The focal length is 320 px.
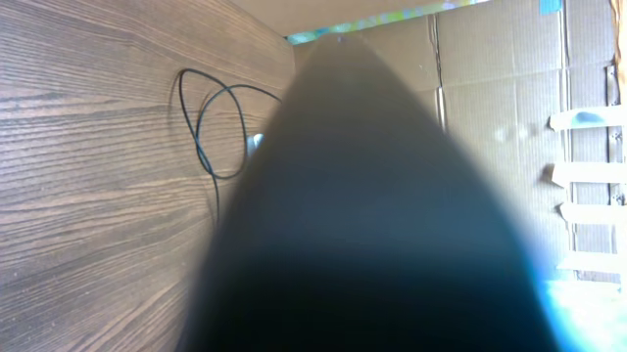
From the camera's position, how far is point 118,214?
0.42 metres

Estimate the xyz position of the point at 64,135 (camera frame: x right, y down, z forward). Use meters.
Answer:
(-0.288, -0.047, 0.363)

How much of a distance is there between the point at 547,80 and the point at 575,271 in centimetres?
53.5

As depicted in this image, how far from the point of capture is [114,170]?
1.371 ft

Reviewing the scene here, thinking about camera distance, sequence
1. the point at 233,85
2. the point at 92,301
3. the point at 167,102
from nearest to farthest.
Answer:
the point at 92,301 < the point at 167,102 < the point at 233,85

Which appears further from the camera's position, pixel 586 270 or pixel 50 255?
pixel 586 270

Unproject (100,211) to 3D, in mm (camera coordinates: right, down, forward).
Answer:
(-269, 44, 396)

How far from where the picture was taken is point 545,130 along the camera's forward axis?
860 millimetres

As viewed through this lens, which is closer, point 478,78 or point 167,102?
point 167,102

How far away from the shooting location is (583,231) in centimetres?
86.0

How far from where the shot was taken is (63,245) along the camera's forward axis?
1.156 feet

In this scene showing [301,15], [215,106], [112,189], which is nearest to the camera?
[112,189]

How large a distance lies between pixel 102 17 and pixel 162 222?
0.29m

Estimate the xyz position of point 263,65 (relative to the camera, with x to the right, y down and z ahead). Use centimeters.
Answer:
(-13.5, -29.3, 83.6)

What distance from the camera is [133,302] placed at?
428 millimetres

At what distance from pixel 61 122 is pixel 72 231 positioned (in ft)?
0.41

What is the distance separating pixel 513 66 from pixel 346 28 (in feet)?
1.61

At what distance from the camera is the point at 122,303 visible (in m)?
0.41

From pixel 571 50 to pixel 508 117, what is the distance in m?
0.22

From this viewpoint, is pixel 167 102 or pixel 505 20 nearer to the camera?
pixel 167 102

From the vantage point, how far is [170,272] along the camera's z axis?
0.49 m

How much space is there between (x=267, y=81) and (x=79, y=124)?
21.23 inches

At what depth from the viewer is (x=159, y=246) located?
1.562 feet
